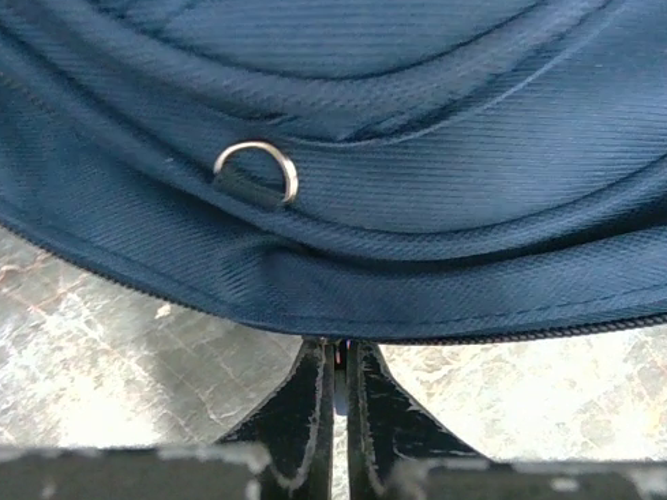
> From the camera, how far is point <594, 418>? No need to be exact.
20 cm
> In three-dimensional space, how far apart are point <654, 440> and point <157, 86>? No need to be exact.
20 cm
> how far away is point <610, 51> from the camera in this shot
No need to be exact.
9 cm
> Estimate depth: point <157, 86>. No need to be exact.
9 cm
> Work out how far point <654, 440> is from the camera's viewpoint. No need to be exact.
20 cm
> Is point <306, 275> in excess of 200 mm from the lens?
nope
